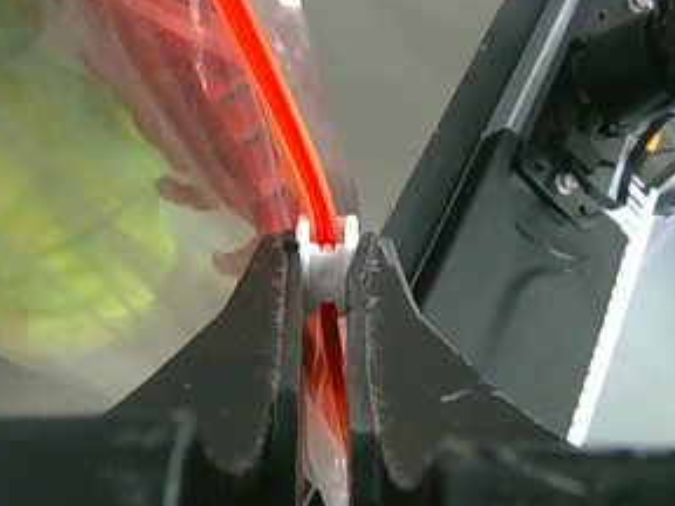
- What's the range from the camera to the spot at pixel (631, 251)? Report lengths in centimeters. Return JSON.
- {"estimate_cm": 58.3}
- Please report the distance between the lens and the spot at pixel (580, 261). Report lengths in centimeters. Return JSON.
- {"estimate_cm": 55.1}
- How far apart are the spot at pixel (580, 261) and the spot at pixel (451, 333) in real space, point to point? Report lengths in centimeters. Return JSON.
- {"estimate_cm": 11.4}
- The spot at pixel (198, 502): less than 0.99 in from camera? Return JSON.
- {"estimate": false}
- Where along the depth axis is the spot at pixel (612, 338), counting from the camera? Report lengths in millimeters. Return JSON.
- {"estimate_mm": 559}
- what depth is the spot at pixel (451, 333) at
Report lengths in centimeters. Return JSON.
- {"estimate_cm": 48.5}
